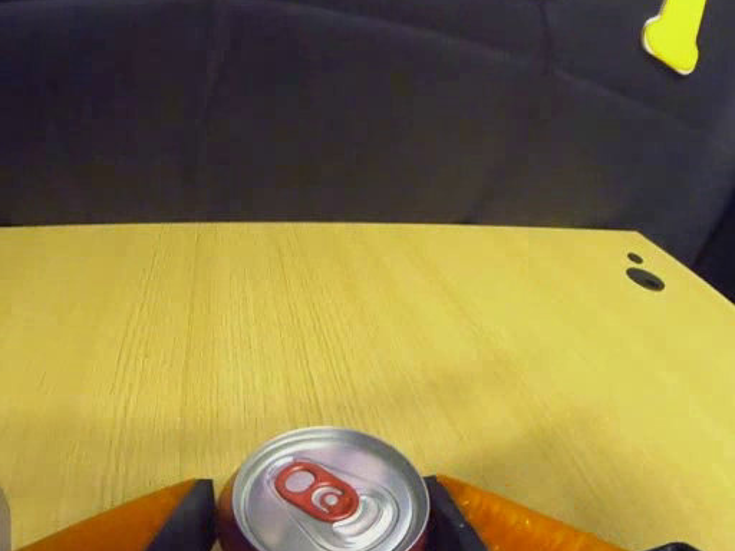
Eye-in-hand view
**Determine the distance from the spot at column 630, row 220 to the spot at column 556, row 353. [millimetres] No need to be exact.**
Roughly 383 millimetres.

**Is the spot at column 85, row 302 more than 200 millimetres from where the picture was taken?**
Yes.

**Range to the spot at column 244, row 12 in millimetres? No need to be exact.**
Roughly 300 millimetres.

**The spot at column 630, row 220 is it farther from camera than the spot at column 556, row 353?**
Yes.

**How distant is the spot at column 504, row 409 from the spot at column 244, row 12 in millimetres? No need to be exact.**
Roughly 391 millimetres.

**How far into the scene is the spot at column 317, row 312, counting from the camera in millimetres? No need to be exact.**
Roughly 354 millimetres.

